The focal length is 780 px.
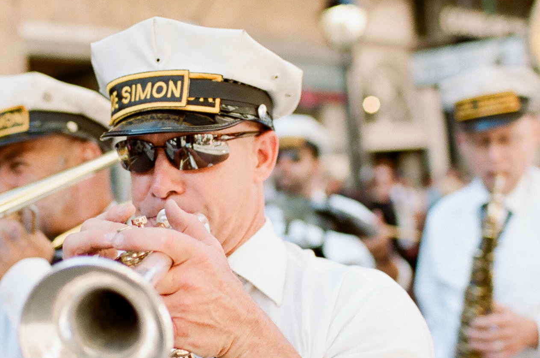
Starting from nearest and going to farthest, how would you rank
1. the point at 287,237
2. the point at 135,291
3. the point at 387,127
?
the point at 135,291
the point at 287,237
the point at 387,127

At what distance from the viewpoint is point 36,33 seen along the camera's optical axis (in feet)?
26.5

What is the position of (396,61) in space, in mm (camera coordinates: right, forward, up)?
(2122, 13507, 1988)

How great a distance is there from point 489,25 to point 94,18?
9309 mm

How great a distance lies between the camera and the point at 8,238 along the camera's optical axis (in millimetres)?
2314

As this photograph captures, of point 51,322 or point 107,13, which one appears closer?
point 51,322

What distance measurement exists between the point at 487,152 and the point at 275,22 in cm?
795

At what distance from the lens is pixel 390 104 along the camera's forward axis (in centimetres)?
1335

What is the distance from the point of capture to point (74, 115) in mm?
2802

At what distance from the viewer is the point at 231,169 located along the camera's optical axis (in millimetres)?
1765

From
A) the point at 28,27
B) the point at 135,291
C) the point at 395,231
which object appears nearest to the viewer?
the point at 135,291

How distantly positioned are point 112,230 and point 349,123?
10273mm

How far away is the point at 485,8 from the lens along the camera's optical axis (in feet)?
51.9

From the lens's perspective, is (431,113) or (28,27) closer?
(28,27)

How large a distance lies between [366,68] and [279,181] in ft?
26.5

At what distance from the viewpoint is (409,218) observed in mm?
10641

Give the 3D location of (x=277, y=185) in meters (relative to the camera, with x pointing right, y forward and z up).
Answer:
(0.05, 5.67, -0.05)

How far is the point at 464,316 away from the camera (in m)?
3.34

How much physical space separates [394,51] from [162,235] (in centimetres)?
1266

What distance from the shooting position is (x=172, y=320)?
1288mm

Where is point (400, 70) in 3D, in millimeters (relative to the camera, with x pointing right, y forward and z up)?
(2207, 13589, 1840)

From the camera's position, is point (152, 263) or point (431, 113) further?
point (431, 113)

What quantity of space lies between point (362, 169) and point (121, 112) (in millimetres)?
9987
